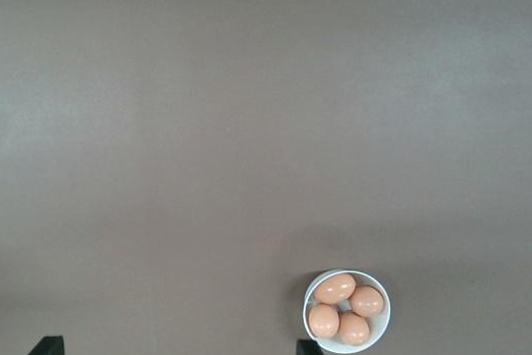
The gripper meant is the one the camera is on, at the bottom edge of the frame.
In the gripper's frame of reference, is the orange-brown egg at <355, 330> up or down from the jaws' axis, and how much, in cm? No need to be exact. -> down: 15
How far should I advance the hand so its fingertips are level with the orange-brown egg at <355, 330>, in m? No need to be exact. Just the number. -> 0.35
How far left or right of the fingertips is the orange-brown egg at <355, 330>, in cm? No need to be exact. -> right: 21
